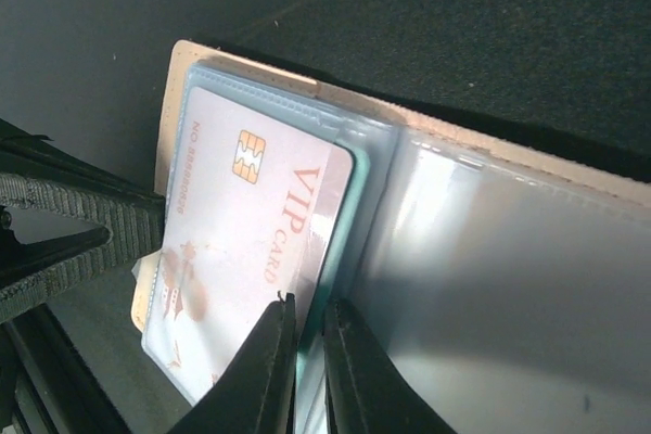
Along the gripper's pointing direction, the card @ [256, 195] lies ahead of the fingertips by 1.9 cm.
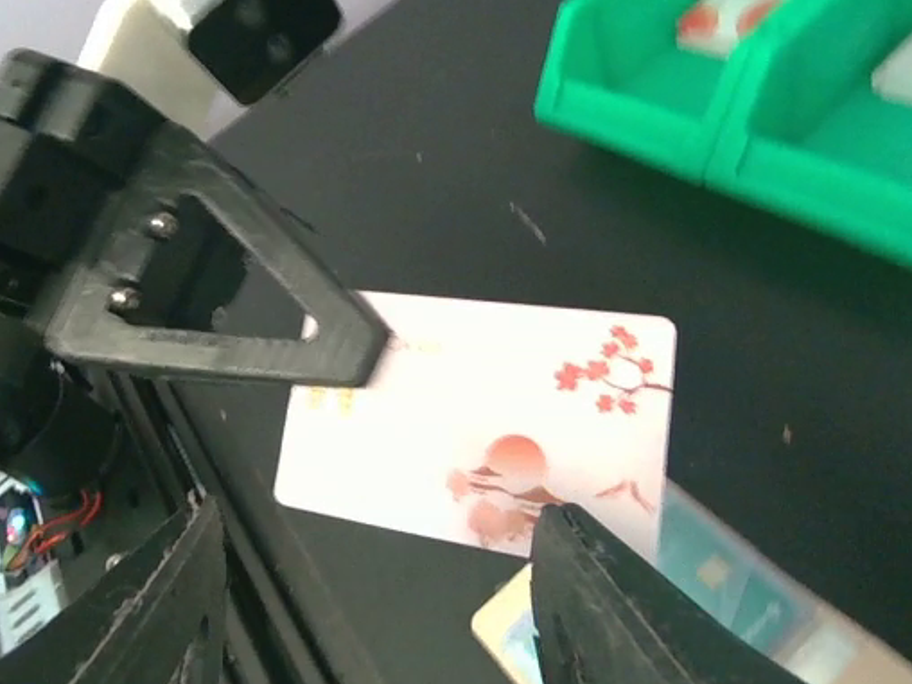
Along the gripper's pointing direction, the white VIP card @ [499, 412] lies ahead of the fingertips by 5.7 cm.
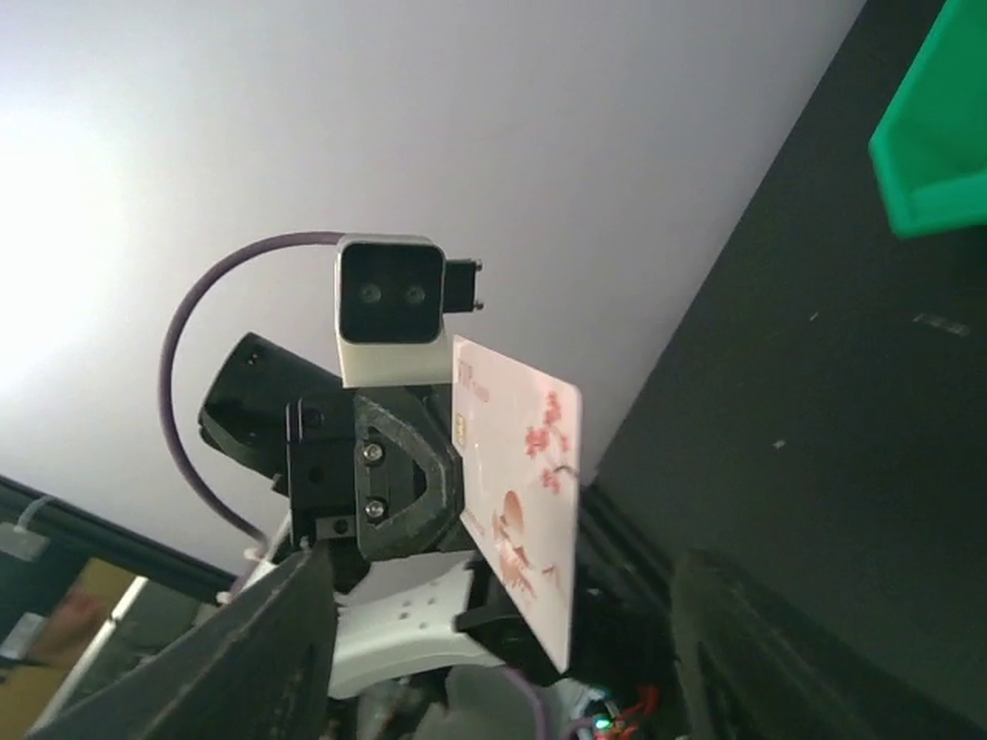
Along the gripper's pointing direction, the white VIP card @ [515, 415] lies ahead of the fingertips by 4.3 cm.
